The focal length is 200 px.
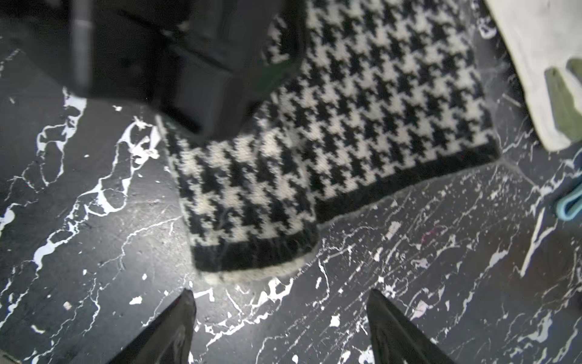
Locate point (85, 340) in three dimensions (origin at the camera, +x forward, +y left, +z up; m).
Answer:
(0.162, 0.158, -0.116)

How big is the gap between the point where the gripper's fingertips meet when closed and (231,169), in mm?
81

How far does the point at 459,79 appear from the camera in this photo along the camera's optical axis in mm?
186

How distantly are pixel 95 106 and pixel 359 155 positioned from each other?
208 millimetres

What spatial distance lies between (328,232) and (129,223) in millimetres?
170

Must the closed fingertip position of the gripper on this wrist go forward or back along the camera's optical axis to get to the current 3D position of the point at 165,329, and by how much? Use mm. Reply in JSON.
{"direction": "back", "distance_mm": 27}

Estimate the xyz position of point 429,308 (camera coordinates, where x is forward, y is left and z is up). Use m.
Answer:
(0.225, -0.163, -0.127)

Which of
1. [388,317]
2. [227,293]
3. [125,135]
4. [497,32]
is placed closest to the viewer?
[388,317]

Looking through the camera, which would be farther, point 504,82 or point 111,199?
point 504,82

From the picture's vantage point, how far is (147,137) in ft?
0.527

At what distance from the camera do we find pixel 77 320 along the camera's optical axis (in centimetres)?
16.0

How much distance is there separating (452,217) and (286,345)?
0.703ft

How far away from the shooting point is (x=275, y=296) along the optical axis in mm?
190

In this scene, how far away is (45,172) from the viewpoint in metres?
0.150

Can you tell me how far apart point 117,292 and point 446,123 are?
0.315m

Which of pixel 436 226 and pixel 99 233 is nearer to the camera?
pixel 99 233

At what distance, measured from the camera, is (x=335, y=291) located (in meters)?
0.201

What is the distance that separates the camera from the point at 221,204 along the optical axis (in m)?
0.136

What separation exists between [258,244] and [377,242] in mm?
133

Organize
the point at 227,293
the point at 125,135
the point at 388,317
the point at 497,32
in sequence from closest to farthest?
the point at 388,317 < the point at 125,135 < the point at 227,293 < the point at 497,32

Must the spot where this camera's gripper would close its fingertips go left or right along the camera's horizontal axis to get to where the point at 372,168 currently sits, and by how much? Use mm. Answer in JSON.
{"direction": "right", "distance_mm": 77}

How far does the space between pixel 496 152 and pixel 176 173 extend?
288mm

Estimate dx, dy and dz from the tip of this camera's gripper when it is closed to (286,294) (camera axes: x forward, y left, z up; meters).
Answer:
(0.096, -0.003, -0.046)

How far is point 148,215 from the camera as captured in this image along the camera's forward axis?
165mm

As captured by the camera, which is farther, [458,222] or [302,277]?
[458,222]

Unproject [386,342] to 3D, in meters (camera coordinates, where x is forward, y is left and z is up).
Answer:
(0.083, -0.043, -0.061)

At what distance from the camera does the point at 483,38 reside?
21.5 centimetres
